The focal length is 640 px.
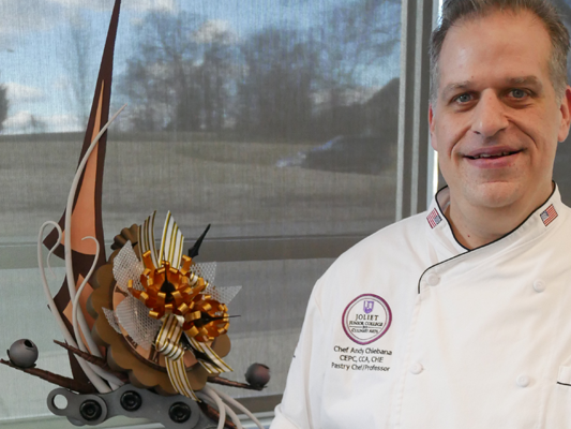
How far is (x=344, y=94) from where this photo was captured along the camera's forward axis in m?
1.71

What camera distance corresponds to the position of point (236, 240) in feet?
5.42

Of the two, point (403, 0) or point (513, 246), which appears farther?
point (403, 0)

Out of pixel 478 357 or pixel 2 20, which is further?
pixel 2 20

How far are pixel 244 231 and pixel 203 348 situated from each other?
0.57m

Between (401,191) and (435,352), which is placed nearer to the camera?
(435,352)

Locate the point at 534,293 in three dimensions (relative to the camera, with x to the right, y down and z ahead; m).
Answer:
(0.39, 0.12, 0.99)

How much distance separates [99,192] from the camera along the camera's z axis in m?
1.17

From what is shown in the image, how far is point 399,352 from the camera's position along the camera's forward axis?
1.06m

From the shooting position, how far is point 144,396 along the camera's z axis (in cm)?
111

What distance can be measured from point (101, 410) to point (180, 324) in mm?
194

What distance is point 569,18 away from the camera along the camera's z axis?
1.95m

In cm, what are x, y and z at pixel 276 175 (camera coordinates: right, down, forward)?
(-2, -10, 166)

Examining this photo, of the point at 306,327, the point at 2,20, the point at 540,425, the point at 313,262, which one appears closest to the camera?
the point at 540,425

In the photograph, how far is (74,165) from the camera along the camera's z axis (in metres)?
1.50

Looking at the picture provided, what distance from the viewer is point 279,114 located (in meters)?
1.65

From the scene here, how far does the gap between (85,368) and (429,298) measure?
59cm

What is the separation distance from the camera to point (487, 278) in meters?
1.04

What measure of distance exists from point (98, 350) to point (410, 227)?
60 centimetres

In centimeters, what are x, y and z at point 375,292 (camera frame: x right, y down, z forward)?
(16, 14, 113)

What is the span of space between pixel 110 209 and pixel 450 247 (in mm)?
835

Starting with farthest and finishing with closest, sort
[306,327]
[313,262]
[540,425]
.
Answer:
[313,262]
[306,327]
[540,425]

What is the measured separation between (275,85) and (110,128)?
42cm
